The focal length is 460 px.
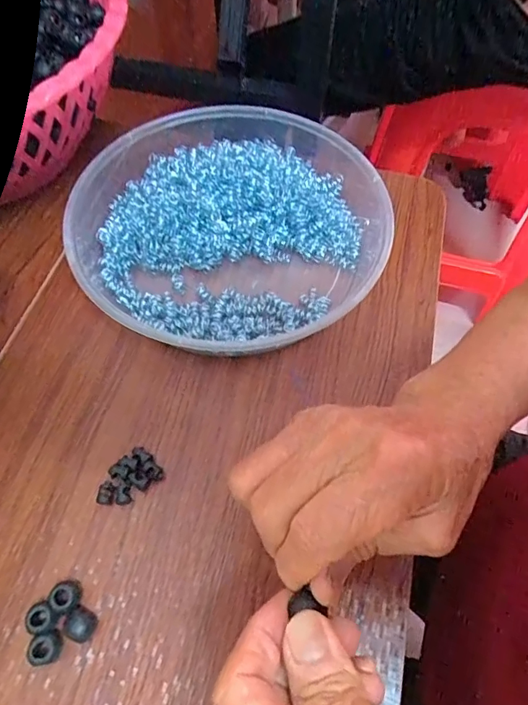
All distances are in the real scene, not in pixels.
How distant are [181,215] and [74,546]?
0.766 ft

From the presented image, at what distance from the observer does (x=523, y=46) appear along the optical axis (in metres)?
0.540

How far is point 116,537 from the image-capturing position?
26.3 centimetres

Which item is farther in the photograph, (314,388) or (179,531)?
(314,388)

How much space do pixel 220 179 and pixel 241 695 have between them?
31.1 centimetres

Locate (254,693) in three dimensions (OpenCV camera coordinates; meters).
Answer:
(-0.003, 0.112, 0.151)

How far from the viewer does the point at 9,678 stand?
0.765ft

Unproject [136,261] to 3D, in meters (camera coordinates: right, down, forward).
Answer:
(-0.096, -0.069, 0.346)

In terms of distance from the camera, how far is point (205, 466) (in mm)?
285

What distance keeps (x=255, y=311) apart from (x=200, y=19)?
402 mm

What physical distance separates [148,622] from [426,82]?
70.6 centimetres

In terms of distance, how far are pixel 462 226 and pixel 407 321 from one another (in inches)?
41.26

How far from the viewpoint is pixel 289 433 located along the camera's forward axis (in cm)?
19.3

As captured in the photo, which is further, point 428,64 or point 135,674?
point 428,64

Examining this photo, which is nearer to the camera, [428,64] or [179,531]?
[179,531]

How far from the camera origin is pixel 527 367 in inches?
8.97

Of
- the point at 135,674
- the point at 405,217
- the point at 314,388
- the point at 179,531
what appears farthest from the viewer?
the point at 405,217

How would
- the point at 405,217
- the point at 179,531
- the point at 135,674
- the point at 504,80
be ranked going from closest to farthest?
the point at 135,674 < the point at 179,531 < the point at 405,217 < the point at 504,80

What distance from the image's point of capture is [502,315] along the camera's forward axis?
256 millimetres

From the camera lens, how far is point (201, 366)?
31.6cm

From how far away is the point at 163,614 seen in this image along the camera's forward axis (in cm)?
24.4

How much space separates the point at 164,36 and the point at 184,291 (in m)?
0.395

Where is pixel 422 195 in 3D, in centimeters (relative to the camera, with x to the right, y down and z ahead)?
(13.7, -13.6, 39.7)
